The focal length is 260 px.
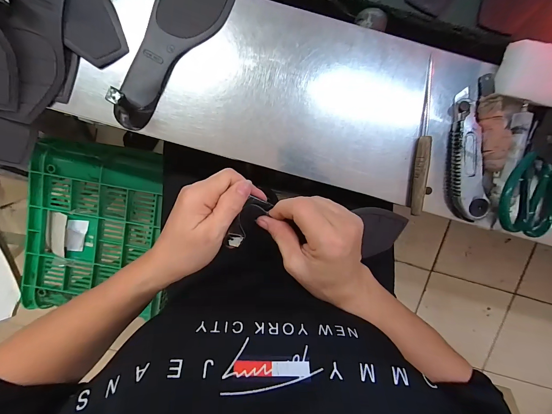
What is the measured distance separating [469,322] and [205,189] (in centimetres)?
140.6

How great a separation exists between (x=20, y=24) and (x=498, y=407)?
0.662 meters

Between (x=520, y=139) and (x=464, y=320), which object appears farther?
(x=464, y=320)

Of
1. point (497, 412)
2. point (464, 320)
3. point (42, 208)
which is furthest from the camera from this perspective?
point (464, 320)

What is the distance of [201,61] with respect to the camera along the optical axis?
1.088ft

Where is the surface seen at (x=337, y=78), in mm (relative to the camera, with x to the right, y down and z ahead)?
(78, -164, 334)

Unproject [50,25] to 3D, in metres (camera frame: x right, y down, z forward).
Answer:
(-0.265, -0.214, 0.308)

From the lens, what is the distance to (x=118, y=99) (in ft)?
0.987

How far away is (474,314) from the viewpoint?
116.7 centimetres

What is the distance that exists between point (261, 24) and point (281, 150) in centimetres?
15.6

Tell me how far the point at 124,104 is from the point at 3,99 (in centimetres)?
15.7

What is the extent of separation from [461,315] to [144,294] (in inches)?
54.57

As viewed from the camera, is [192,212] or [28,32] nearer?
[192,212]

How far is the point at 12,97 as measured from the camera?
1.065 ft

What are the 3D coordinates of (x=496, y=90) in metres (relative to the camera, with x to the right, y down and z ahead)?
(0.276, -0.147, 0.329)

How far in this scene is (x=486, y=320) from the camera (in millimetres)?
1164

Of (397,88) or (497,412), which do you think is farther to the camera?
(397,88)

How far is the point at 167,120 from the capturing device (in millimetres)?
345

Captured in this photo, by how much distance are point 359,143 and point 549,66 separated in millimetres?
221

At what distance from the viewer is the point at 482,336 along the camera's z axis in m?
1.155

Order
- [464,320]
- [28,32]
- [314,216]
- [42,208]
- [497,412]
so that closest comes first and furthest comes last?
1. [314,216]
2. [497,412]
3. [28,32]
4. [42,208]
5. [464,320]

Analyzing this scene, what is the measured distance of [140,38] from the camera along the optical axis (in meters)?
0.327

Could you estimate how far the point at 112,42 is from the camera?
32.6 cm
